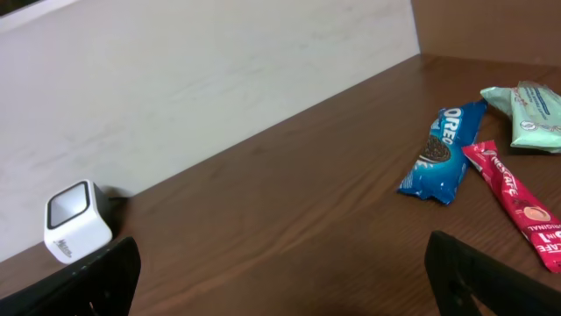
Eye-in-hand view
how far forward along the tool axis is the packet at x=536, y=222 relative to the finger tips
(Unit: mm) Around 127 mm
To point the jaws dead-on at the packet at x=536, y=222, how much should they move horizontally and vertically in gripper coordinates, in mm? Right: 222 mm and down: 81 mm
